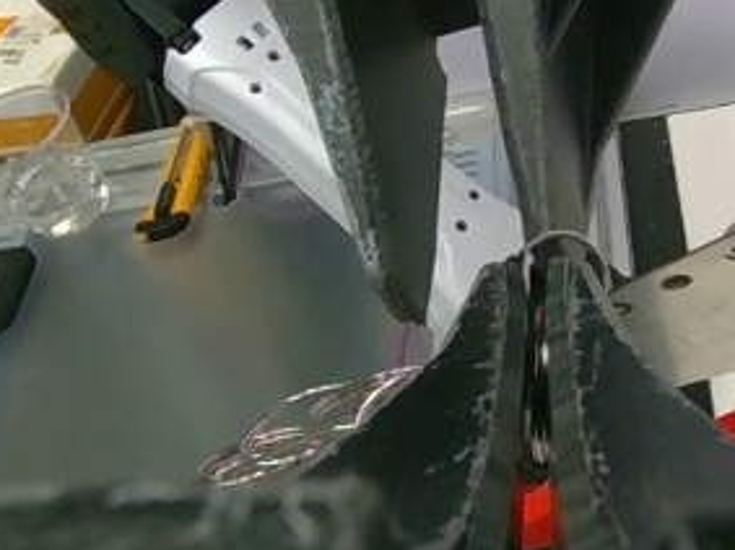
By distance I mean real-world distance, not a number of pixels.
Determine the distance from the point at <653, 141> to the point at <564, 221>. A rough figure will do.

62 centimeters

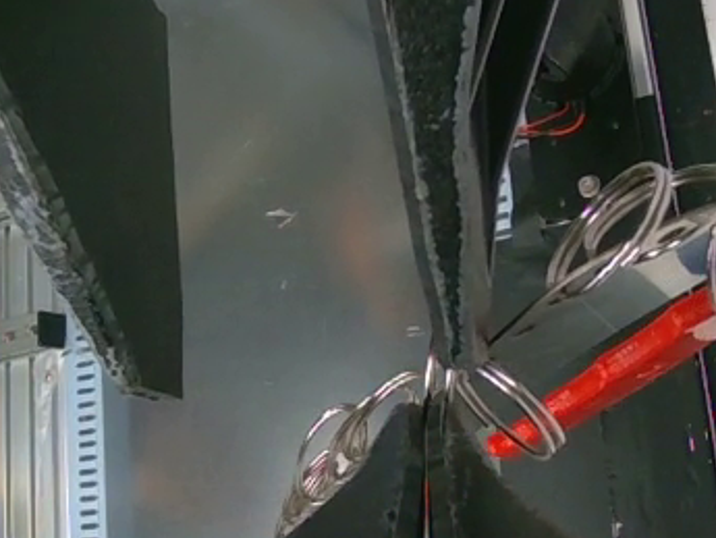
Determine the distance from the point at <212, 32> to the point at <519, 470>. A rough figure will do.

42 centimeters

